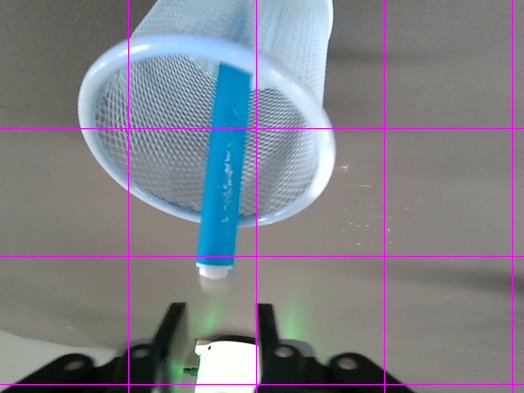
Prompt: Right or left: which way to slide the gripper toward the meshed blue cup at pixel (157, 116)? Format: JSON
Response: {"answer": "left"}

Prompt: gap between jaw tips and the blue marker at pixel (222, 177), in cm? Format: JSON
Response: {"answer_cm": 7.3}

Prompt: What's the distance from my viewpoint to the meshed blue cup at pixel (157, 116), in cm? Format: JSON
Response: {"answer_cm": 16.3}

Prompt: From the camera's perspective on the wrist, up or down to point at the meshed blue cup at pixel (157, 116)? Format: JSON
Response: {"answer": "up"}

